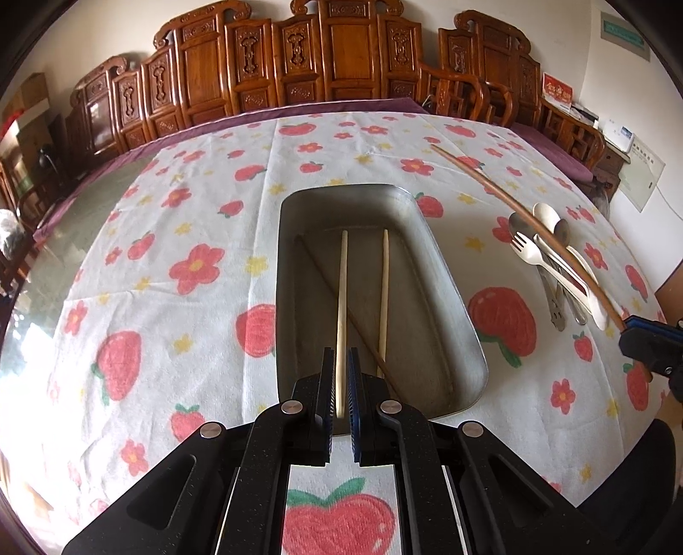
> What distance is the dark brown chopstick located at (334,291) from the camera at?
Around 232 millimetres.
> What's the 3D distance the dark brown chopstick located at (334,291) to the white cloth located at (179,222)?
Around 247 millimetres.
> Report the point-to-point distance between the rectangular metal tray located at (459,323) and the spot at (420,430).
Around 117 millimetres.
